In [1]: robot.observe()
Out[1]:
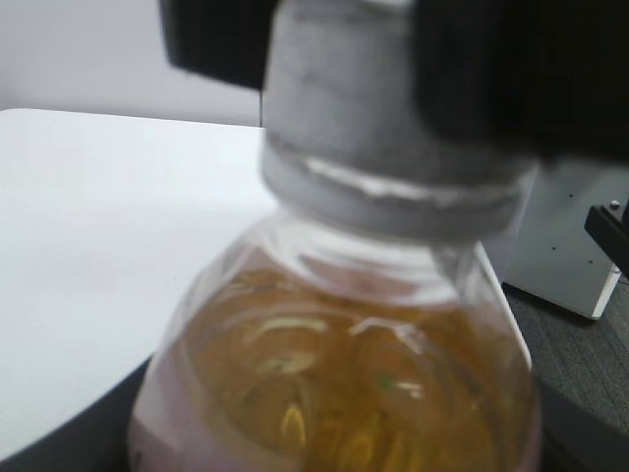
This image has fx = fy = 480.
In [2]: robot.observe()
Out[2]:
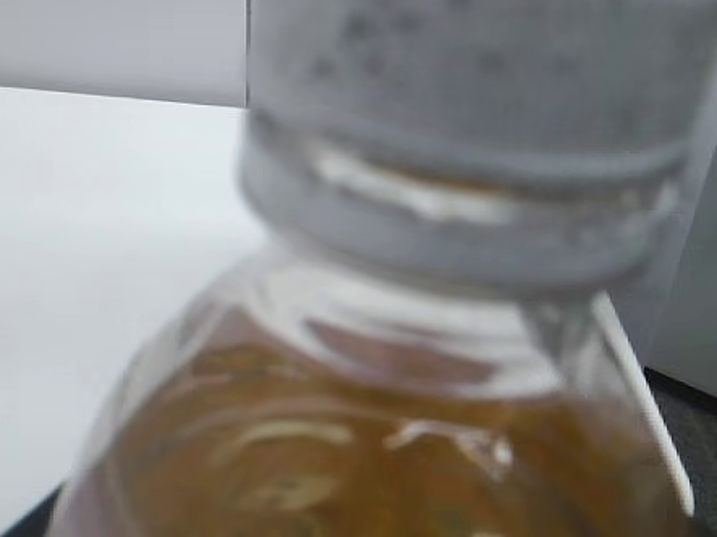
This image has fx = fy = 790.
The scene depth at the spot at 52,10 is 25 in.
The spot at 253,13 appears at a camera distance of 24 in.
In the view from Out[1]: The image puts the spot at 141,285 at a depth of 14 in.
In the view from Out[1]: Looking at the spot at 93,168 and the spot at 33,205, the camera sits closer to the spot at 33,205.
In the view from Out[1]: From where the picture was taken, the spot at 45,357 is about 11 in away.
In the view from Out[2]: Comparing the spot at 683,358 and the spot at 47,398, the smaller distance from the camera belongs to the spot at 47,398.
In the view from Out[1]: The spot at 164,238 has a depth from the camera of 16 in.
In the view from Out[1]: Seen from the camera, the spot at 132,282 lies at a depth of 14 in.
